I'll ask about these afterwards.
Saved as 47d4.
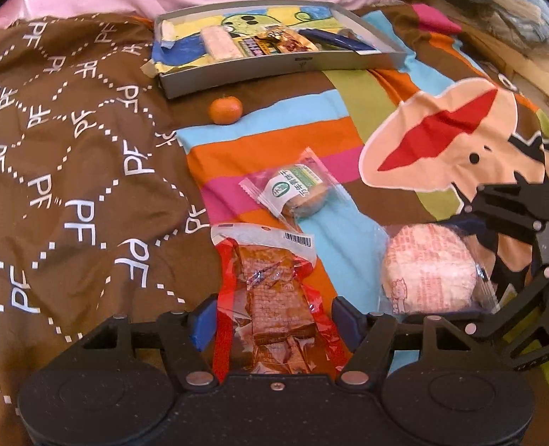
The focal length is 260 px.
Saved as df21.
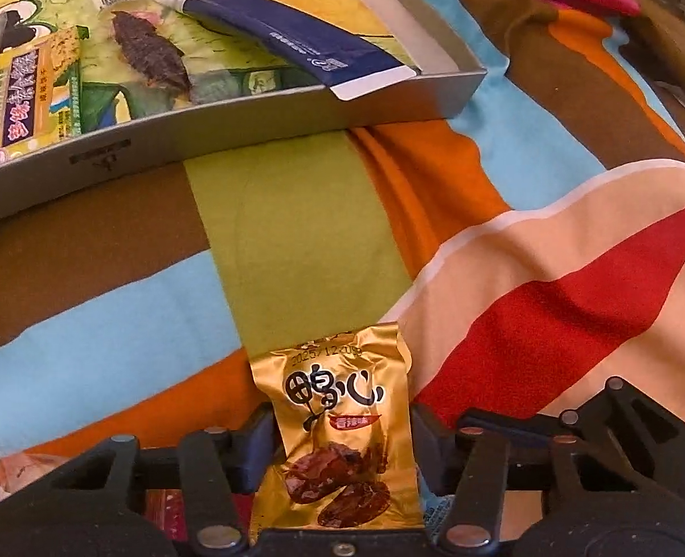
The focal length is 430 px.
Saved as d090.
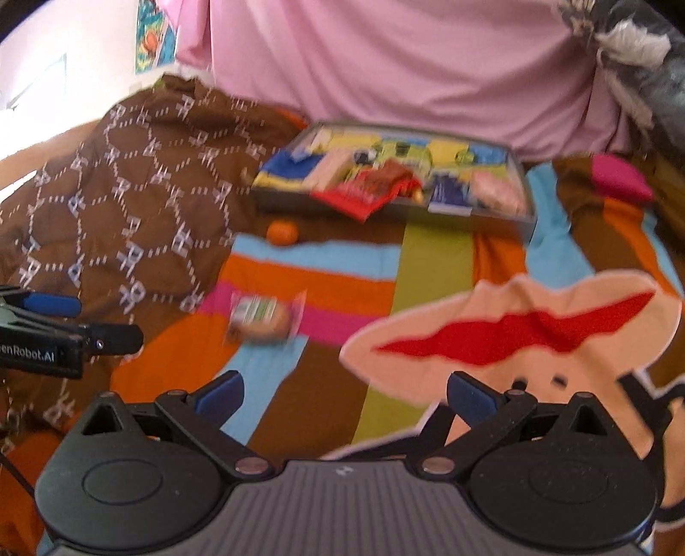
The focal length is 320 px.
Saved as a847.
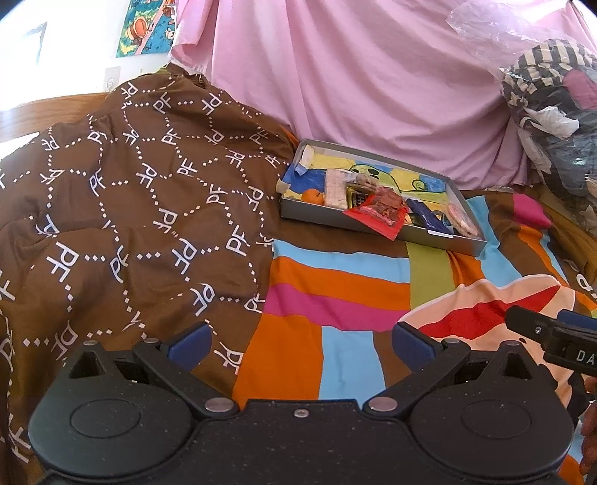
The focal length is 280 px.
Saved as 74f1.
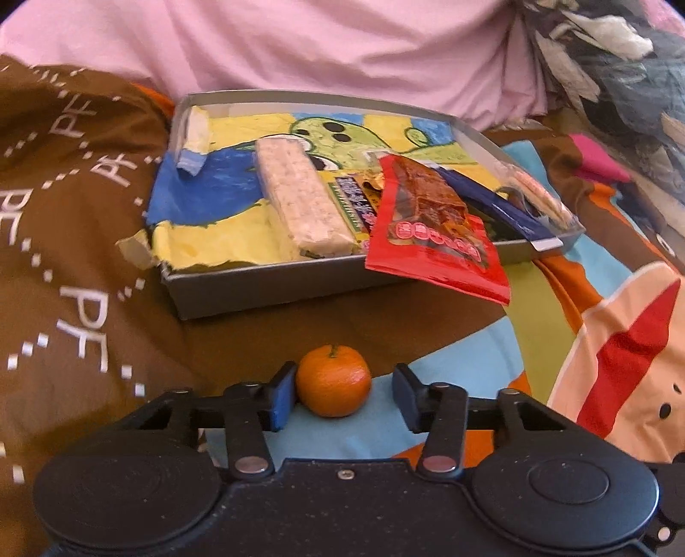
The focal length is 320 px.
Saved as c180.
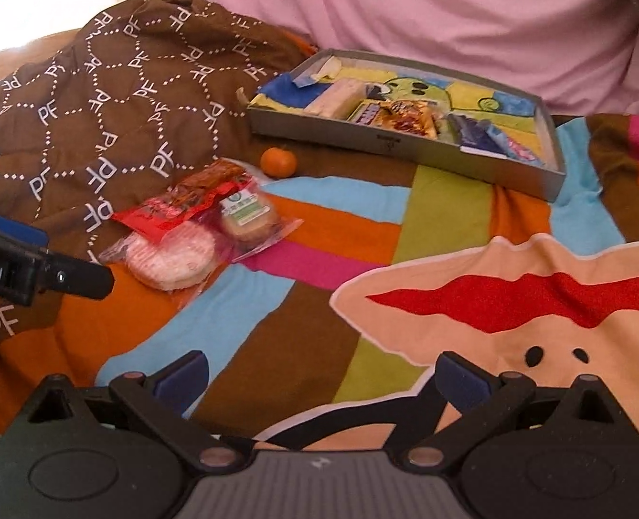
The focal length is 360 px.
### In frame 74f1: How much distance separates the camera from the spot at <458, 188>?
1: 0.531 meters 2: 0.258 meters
2: 0.258 meters

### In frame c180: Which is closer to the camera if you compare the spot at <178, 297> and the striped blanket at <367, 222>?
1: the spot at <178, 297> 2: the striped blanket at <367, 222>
1: the spot at <178, 297>

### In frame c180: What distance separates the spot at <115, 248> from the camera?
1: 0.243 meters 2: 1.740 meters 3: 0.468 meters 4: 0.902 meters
1: 0.243 meters

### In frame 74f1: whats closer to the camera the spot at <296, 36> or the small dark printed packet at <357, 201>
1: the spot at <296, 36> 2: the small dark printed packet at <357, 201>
2: the small dark printed packet at <357, 201>

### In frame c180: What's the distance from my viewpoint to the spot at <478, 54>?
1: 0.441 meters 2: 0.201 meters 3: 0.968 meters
1: 0.441 meters

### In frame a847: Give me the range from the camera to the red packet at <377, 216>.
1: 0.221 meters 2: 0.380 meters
2: 0.380 meters

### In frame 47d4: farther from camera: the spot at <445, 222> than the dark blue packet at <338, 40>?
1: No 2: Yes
1: No

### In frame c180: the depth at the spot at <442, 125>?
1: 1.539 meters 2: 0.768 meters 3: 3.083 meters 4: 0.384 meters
4: 0.384 meters

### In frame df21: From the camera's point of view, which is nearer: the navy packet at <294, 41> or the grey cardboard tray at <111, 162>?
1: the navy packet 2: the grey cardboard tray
2: the grey cardboard tray

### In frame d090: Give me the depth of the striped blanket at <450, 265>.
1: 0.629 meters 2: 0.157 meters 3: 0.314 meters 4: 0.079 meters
3: 0.314 meters

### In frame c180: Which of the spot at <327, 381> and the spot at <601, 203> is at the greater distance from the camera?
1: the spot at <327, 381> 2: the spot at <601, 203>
2: the spot at <601, 203>

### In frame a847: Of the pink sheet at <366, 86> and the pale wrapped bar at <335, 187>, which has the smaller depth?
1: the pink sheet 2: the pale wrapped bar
2: the pale wrapped bar

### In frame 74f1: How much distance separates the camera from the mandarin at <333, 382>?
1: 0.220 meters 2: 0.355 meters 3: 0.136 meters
3: 0.136 meters

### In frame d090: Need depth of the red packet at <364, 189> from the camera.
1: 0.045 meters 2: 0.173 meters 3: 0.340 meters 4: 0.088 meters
3: 0.340 meters

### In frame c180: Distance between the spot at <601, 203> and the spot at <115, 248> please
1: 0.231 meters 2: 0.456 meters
2: 0.456 meters

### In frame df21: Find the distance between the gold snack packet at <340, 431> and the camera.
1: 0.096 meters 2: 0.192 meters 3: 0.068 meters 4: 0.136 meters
4: 0.136 meters

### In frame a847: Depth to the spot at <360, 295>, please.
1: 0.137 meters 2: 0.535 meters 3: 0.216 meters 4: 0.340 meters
4: 0.340 meters

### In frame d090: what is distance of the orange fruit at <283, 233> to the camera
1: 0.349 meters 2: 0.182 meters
1: 0.349 meters

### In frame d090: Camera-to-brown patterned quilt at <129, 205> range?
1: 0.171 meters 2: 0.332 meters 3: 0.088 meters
2: 0.332 meters

